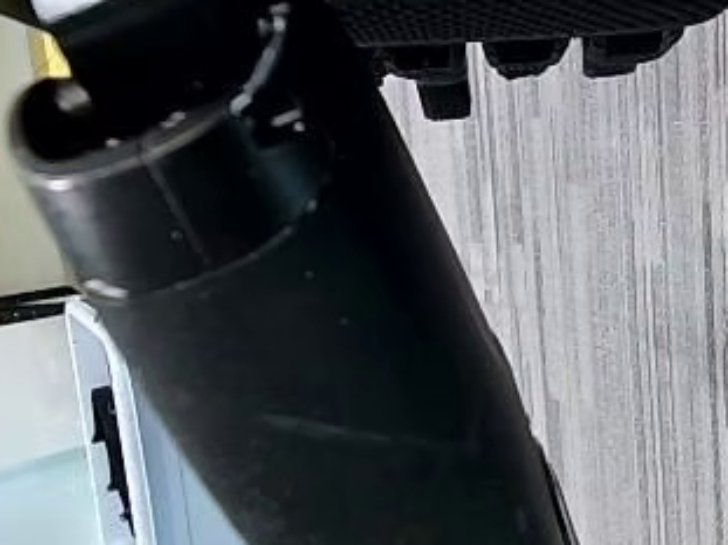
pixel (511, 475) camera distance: 8cm.
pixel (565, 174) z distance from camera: 88cm.
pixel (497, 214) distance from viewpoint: 101cm.
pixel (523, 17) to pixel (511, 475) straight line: 5cm.
